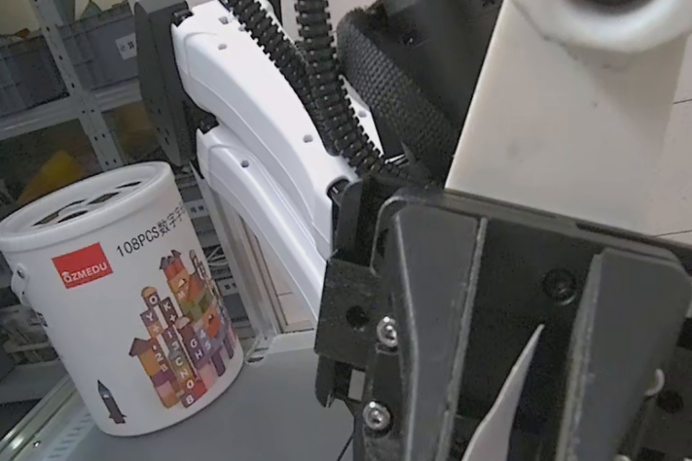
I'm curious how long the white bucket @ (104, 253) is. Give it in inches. roughly 10.5 in
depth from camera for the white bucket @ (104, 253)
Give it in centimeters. roughly 61.6 cm
